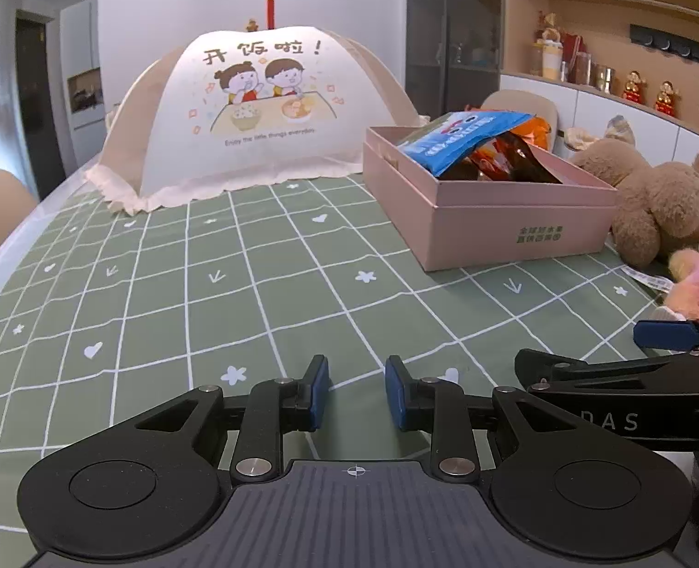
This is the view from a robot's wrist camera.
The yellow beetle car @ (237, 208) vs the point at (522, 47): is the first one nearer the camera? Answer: not visible
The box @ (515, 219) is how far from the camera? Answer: about 0.228 m
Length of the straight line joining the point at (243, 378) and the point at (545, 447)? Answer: about 0.145 m
